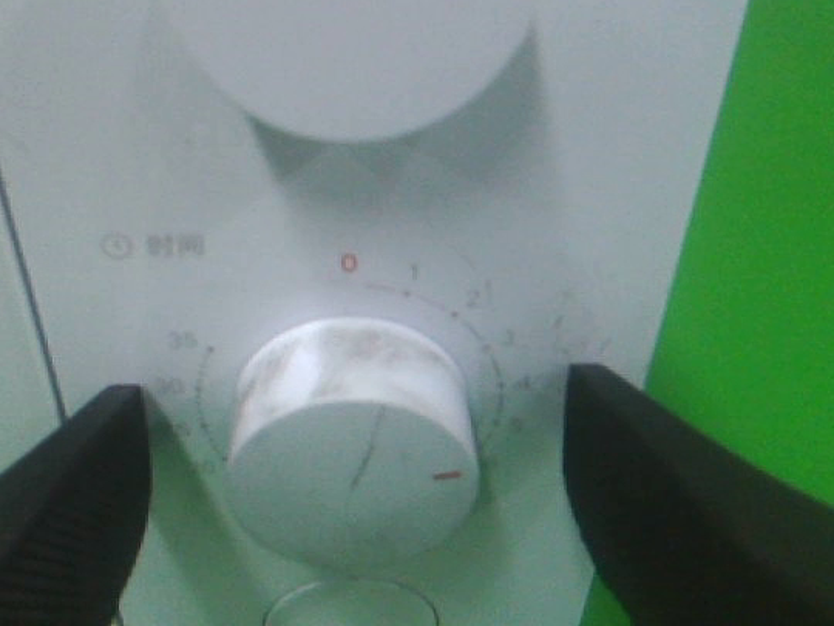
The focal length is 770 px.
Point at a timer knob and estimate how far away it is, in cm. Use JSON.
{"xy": [354, 472], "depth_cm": 10.9}
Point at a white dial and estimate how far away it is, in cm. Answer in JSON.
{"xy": [351, 11], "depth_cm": 7.5}
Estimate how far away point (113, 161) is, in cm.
10.1
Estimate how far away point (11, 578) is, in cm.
7.3
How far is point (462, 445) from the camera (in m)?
0.108
